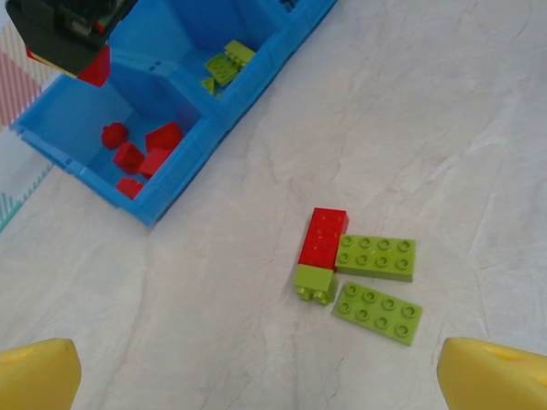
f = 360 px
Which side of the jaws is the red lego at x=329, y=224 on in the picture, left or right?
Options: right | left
right
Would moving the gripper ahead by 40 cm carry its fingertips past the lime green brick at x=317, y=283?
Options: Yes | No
Yes
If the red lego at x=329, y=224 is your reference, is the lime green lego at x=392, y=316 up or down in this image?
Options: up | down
down
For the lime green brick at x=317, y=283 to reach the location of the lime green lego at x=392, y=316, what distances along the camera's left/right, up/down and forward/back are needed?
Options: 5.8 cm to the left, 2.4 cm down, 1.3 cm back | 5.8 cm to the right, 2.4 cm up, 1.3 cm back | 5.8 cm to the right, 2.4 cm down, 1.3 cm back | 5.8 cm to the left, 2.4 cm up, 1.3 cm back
5.8 cm to the right, 2.4 cm down, 1.3 cm back
